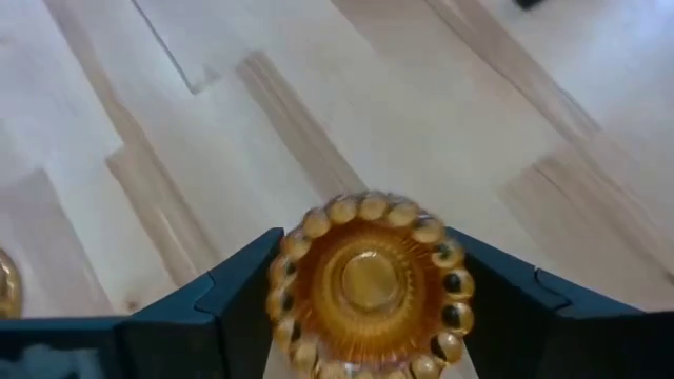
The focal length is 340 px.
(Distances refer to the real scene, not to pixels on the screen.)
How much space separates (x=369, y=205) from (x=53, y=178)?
180mm

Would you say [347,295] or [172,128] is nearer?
[347,295]

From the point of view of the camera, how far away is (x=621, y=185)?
0.14 m

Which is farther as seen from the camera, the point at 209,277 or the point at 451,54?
the point at 451,54

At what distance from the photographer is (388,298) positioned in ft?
0.29

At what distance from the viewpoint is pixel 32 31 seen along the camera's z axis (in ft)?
0.64

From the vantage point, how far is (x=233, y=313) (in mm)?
63

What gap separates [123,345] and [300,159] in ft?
0.42

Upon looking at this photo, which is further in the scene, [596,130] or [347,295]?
[596,130]

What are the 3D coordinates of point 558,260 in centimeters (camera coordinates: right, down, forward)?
(9.2, 3.0, 13.9)

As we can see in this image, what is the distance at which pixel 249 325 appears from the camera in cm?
7.2

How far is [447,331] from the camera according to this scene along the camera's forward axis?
80 mm

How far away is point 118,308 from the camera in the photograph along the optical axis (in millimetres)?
157

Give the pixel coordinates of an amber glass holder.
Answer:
(367, 283)

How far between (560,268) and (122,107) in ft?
0.72

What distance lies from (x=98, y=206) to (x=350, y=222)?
0.15 meters

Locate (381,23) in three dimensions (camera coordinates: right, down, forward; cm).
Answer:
(2.3, -8.1, 16.8)

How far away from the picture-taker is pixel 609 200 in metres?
0.14
